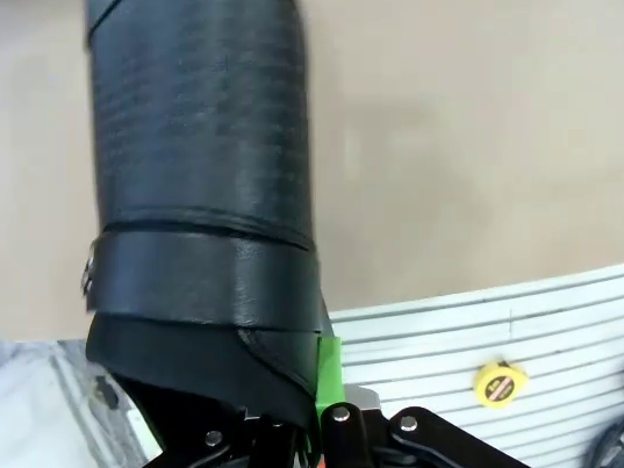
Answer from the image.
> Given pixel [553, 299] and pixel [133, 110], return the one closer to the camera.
pixel [133, 110]
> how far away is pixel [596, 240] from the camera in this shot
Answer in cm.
29.9 centimeters
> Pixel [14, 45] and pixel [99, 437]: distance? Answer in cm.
166.5 centimeters
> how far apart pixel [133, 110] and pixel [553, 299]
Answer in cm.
50.0 centimeters
